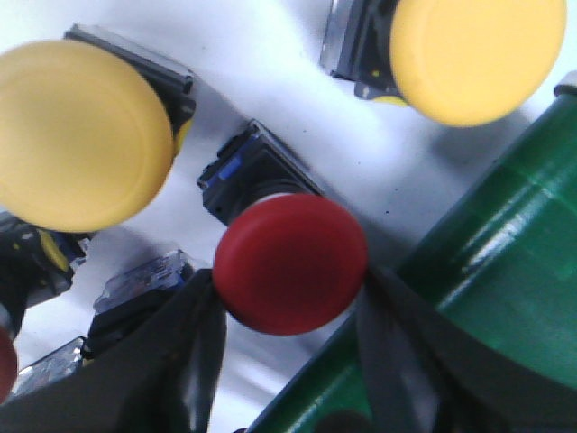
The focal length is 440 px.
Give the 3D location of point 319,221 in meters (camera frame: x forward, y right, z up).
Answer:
(0.104, 0.007, -0.006)

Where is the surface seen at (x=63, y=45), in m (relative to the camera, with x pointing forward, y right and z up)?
(0.081, -0.041, 0.027)

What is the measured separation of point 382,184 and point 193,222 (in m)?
0.080

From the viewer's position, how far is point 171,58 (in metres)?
0.154

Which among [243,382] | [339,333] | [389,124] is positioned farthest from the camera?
[243,382]

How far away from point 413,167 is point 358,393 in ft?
0.307

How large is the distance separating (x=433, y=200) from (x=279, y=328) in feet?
0.357

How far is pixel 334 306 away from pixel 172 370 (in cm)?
4.7

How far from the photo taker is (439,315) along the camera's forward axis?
9.2 centimetres

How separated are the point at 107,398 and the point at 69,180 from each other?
4.4cm

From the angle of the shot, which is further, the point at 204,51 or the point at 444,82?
the point at 204,51

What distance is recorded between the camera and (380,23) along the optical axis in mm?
111

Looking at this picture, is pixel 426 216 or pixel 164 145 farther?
pixel 426 216

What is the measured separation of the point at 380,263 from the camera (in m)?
0.200

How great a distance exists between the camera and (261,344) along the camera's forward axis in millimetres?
206

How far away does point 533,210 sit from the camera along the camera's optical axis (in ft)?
0.390

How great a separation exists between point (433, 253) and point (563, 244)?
35 millimetres

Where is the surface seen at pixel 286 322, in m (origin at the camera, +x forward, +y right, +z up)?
(0.111, -0.001, -0.032)

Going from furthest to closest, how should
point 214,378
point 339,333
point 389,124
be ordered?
point 389,124 > point 339,333 > point 214,378

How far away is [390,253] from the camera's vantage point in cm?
19.9

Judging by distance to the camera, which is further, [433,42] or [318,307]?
[318,307]

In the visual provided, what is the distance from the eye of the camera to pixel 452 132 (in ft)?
0.598

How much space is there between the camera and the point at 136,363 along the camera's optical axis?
0.074 metres
